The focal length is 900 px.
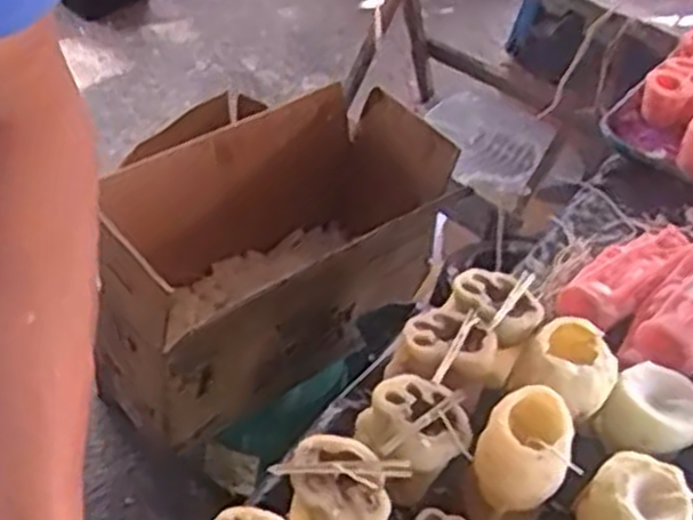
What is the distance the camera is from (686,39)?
1.151 metres

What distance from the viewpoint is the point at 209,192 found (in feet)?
3.759

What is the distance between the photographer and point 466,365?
68.1cm

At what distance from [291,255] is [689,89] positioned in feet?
1.750

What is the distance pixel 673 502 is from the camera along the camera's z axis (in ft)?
2.049

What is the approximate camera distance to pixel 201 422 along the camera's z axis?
3.569ft

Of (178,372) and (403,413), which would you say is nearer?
(403,413)

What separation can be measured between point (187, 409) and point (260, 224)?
275 millimetres

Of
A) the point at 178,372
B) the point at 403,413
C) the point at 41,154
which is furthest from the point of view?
the point at 178,372

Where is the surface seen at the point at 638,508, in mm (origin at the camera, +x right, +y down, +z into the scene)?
(193, 165, 622)

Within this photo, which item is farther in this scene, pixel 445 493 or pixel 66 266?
pixel 445 493

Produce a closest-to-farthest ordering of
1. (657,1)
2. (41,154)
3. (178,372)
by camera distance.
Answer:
(41,154) → (178,372) → (657,1)

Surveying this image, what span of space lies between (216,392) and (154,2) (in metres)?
1.393

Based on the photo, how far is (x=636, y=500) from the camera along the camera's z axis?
621 millimetres

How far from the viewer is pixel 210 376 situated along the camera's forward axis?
1060 mm

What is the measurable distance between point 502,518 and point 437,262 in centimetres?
97.0

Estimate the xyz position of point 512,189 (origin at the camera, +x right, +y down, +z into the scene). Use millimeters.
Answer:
(289, -125, 1612)

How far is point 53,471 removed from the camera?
38.8 centimetres

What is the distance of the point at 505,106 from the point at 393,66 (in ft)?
0.882

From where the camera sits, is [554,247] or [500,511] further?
[554,247]

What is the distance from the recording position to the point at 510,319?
27.78 inches

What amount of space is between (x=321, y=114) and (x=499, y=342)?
1.783ft

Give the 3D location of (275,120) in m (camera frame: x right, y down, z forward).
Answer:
(-0.090, -0.176, 1.131)
